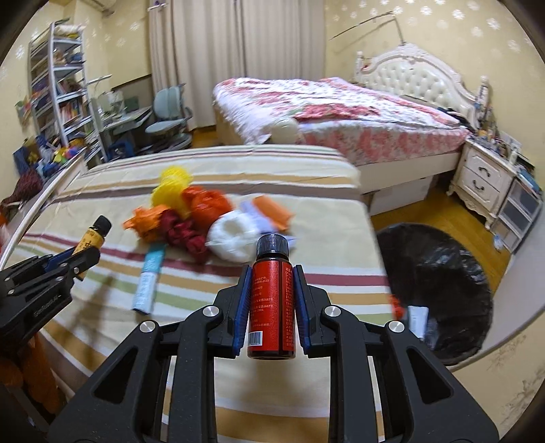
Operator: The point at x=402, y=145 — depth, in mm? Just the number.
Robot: 855
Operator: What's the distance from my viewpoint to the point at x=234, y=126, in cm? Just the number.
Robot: 84
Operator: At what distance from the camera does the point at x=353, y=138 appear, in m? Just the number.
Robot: 0.73
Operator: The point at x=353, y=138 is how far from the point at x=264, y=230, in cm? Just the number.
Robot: 70
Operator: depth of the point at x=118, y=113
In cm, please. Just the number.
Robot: 178
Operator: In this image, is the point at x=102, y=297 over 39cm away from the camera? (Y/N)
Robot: N
